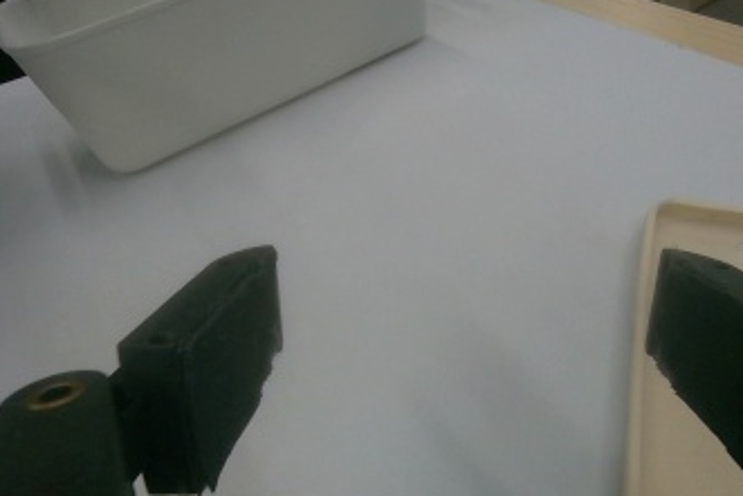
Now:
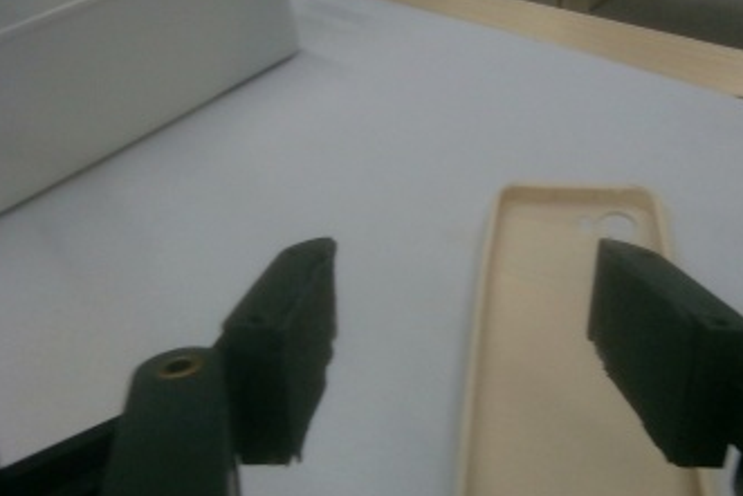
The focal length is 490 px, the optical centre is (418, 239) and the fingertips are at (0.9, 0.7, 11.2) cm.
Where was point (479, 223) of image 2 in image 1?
[629, 236]
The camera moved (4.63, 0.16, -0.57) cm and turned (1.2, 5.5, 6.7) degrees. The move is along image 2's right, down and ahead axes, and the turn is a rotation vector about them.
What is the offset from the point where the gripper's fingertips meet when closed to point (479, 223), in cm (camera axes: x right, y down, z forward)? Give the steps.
Same point in image 1: (629, 236)
Lens distortion: small
Without the rotation = (629, 236) rotated by (-1.2, -5.5, -6.7) degrees = (574, 225)
Parallax in x = 574 − 479 = 95 px
Pixels from centre = 574 − 418 = 156 px
Depth = (focal length × move right − pixels from centre × move ahead) / parallax = (490 × 4.63 − 156 × (-0.57)) / 95 = (2268.7 − (-88.92)) / 95 = 2357.62 / 95 = 24.8 cm
Right of the camera = (x − centre x) × depth / focal length = (479 − 418) × 24.8 / 490 = 3.1 cm
Down from the camera = (y − centre y) × depth / focal length = (223 − 239) × 24.8 / 490 = -0.8 cm
From the fingertips = (right, down, depth) − fingertips = (3.1, -0.8, 24.8) − (0.9, 0.7, 11.2) = (2.2, -1.5, 13.6) cm
Is that point where the fingertips would close? no
